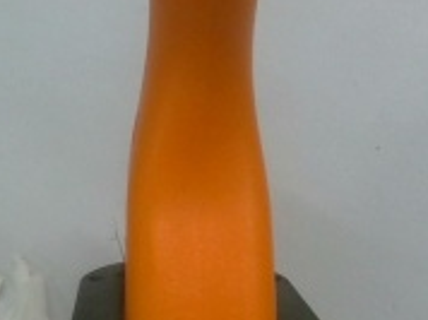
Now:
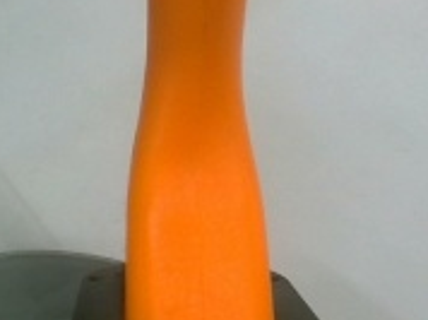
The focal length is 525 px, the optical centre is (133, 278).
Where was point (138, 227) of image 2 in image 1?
moved
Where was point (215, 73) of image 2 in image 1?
moved
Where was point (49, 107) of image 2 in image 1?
out of view
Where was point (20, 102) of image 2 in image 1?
out of view
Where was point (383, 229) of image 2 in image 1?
out of view
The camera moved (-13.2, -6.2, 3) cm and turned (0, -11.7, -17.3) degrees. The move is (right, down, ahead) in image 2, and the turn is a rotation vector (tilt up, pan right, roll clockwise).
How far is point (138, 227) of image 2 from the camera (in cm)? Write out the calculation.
Match in image 1: it moved, so can't triangulate
Depth by eye ≈ 8.7 cm
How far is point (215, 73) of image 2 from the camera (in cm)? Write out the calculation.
Match in image 1: it moved, so can't triangulate
Depth by eye ≈ 9.2 cm
